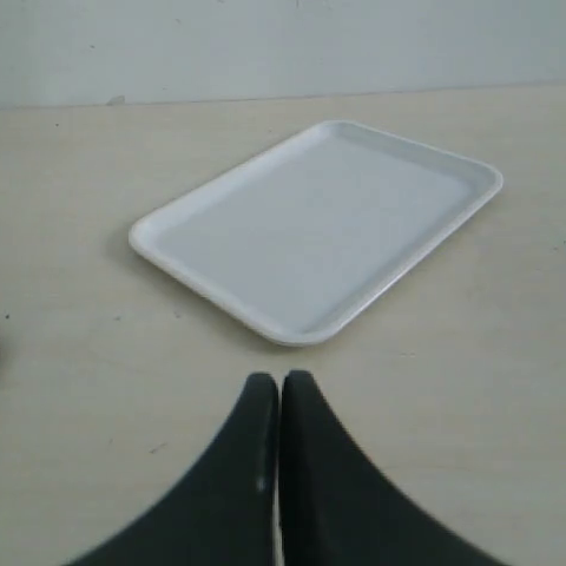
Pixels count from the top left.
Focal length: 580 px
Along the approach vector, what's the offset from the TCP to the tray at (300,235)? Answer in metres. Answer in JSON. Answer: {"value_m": 0.314}
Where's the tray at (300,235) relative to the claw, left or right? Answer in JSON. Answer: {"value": "right"}
